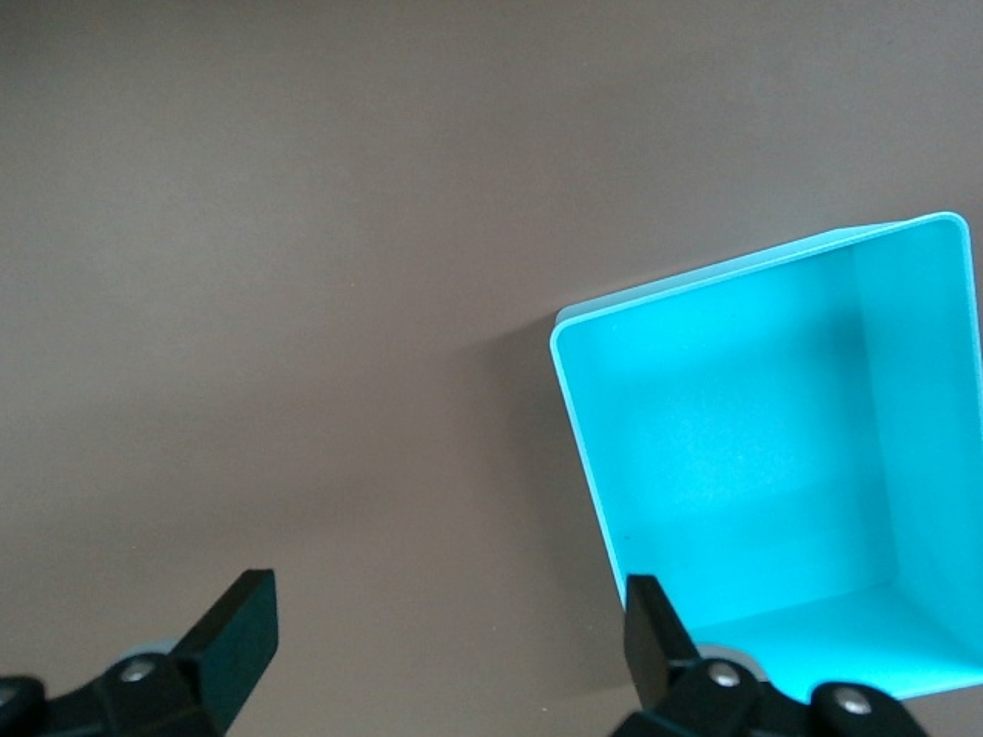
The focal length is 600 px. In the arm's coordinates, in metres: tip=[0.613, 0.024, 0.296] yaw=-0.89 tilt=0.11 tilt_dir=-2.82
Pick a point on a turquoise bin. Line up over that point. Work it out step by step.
Turquoise bin: pixel (773, 406)
Spot straight below the gripper: (492, 364)
Offset right in the image ≈ 0.217 m
Offset up in the image ≈ -0.034 m
Image right, in the arm's axes = (cos(yaw), sin(yaw)) = (cos(-0.89), sin(-0.89)) = (0.629, -0.777)
Image up, in the arm's axes = (-sin(yaw), cos(yaw)) = (0.777, 0.629)
Move = offset right × image right + offset up × image up = 0.217 × (0.629, -0.777) + (-0.034) × (0.777, 0.629) = (0.110, -0.190) m
Goal = tip + move = (0.613, 0.024) + (0.110, -0.190) = (0.723, -0.166) m
Distance to move = √(0.110² + (-0.190)²) = 0.220 m
Lined up to begin with (within 0.02 m)? 0.220 ≥ 0.02, so no
